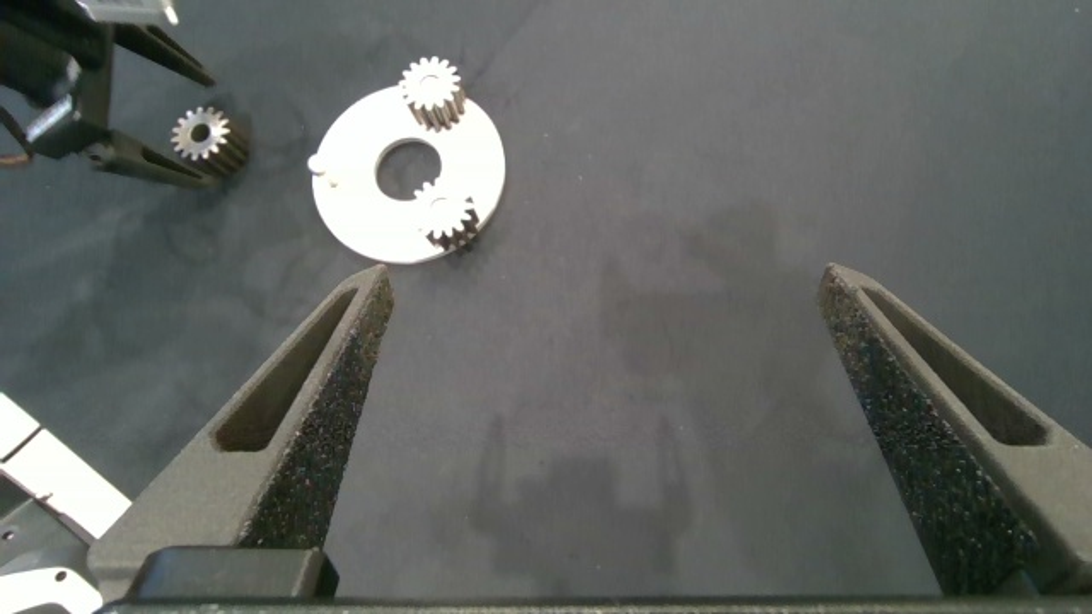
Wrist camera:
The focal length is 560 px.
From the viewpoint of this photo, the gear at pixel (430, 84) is 38 cm away.
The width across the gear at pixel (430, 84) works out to 4 cm.
